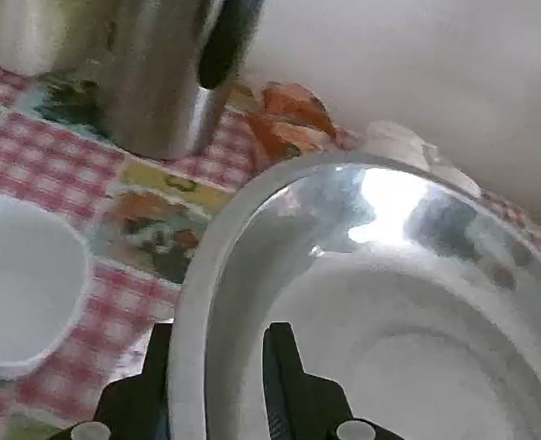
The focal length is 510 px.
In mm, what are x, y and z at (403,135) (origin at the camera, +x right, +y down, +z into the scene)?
(138, -86, 505)

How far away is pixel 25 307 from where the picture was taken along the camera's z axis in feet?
1.000

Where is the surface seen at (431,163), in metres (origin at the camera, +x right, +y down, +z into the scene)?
(0.168, -0.058, 0.507)

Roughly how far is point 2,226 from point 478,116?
1.830ft

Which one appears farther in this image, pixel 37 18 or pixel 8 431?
pixel 37 18

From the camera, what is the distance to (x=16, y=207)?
0.291 metres

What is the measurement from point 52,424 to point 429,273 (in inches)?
9.17

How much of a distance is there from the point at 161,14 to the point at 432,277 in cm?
28.5

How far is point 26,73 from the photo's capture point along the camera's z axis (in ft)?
1.429

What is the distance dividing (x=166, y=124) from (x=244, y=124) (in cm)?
12.7

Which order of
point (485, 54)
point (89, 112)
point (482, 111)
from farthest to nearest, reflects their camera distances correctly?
point (482, 111) → point (485, 54) → point (89, 112)

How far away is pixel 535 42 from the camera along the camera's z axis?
0.529m

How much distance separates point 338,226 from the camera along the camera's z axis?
0.184 metres

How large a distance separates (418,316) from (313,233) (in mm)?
56

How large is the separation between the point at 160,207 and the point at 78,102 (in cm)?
14.9

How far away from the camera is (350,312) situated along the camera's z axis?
0.568 feet

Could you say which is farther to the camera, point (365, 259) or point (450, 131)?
point (450, 131)

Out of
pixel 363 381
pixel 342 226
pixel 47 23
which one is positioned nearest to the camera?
pixel 363 381

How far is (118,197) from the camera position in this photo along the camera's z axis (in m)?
0.403

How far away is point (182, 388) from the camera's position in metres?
0.096

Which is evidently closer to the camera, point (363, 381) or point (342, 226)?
point (363, 381)

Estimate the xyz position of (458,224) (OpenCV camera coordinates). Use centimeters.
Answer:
(8.1, 0.2, 20.9)

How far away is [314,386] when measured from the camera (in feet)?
0.324
